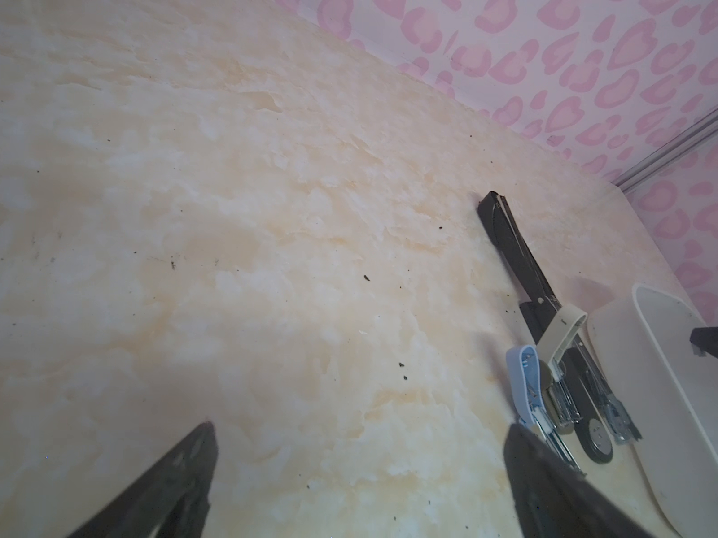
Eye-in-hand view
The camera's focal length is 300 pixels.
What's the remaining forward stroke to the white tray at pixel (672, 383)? The gripper's remaining advance to be level with the white tray at pixel (672, 383) is 14.0cm.
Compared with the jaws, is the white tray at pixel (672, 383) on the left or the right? To line up with the white tray at pixel (672, 383), the gripper must shift right.
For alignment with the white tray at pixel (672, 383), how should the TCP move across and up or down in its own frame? Aligning the claw with the white tray at pixel (672, 383) in gripper coordinates takes 29.6cm right and 12.7cm down.
